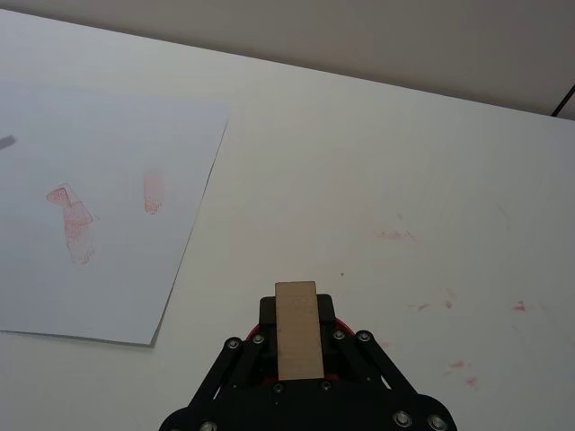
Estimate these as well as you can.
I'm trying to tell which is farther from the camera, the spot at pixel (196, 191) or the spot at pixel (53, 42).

spot at pixel (53, 42)

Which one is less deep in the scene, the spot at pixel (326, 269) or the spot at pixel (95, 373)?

spot at pixel (95, 373)

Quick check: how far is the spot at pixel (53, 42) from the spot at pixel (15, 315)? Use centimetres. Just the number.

25.4

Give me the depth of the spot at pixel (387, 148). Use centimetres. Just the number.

28.0

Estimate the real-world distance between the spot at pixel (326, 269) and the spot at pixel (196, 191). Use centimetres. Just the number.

10.2

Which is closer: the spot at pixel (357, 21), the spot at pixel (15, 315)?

spot at pixel (15, 315)

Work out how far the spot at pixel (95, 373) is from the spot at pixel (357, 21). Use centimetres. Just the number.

31.9

